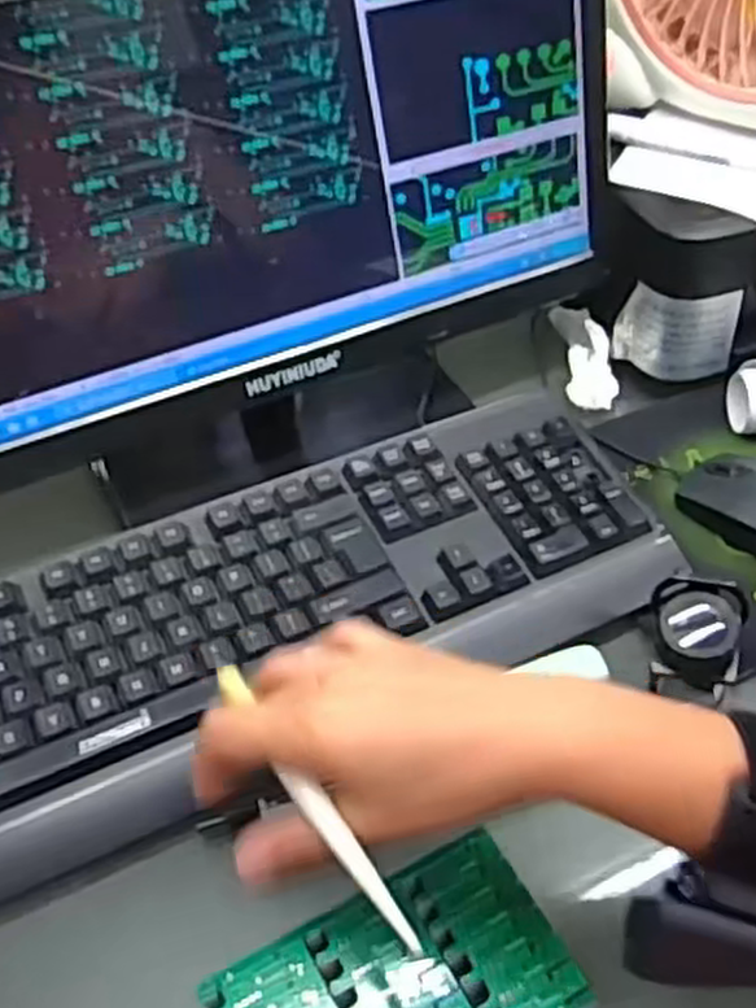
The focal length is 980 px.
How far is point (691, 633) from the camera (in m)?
0.46
